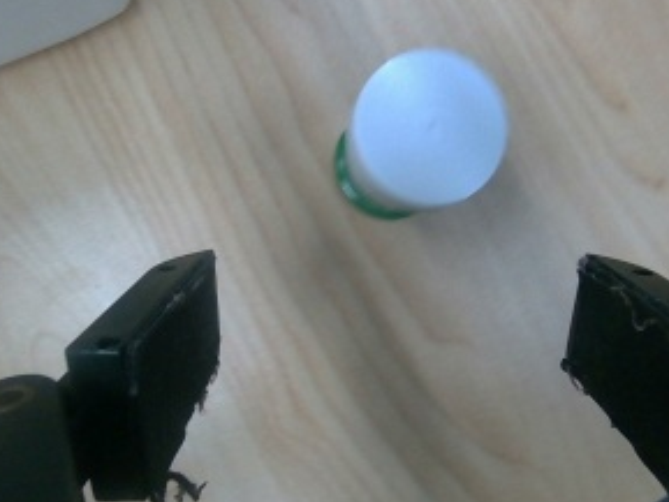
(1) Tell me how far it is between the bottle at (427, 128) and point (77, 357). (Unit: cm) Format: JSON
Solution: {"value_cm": 10}
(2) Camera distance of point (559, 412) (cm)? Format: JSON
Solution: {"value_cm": 19}
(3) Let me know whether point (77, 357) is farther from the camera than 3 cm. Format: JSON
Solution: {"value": true}
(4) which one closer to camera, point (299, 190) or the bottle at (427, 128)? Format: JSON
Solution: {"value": "bottle at (427, 128)"}
